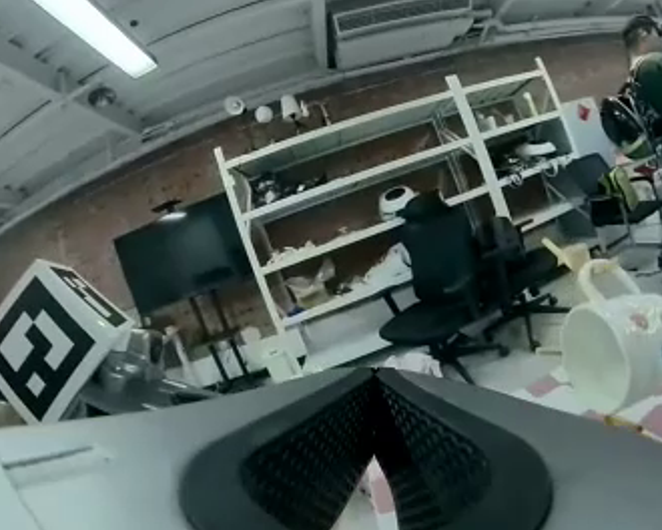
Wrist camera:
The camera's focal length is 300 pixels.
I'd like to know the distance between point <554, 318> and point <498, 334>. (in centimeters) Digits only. 41.1
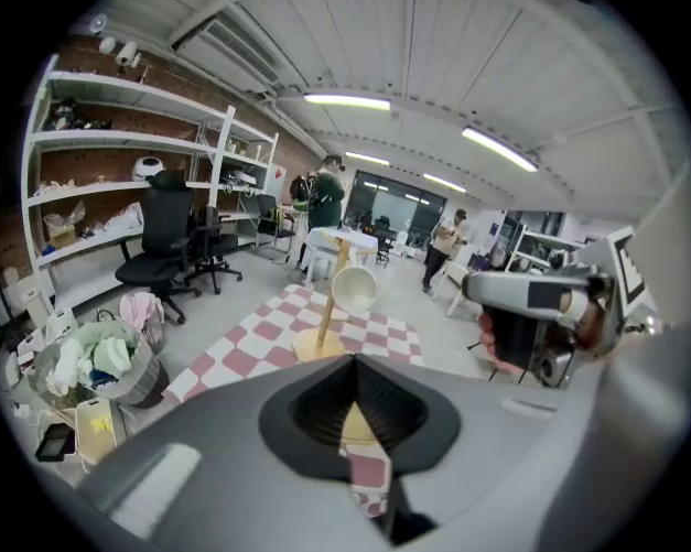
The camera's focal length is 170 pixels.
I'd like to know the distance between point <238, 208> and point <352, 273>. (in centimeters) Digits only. 326.3
